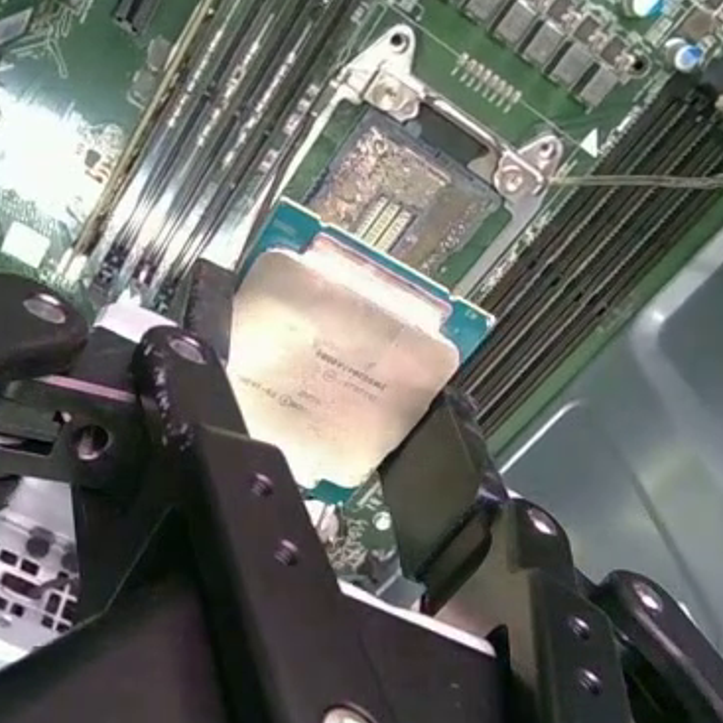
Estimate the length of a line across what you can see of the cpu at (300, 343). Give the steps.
Real size: about 4.1 cm
Edges: (232, 302), (419, 415)
Size in pixels = sqrt((419 - 232)^2 + (415 - 302)^2) = 218 px
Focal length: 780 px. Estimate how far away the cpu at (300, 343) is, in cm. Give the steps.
Depth = focal length * real size / size in pixels = 780 * 4.1 / 218 = 14.7 cm
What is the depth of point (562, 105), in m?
0.230
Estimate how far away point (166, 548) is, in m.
0.089
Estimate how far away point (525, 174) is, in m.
0.237
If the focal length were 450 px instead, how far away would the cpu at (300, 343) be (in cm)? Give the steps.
Depth = focal length * real size / size in pixels = 450 * 4.1 / 218 = 8.5 cm
